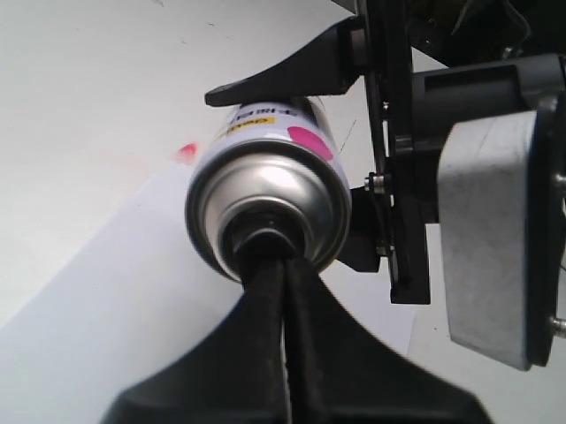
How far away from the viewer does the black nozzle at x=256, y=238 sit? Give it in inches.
About 4.7 inches.
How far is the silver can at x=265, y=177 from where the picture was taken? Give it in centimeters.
About 13.2 centimeters.
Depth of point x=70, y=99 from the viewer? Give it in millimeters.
About 366 millimeters.
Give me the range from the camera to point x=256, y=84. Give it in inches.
About 7.0 inches.
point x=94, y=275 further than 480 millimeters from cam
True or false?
False.
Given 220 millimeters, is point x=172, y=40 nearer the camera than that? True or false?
False.
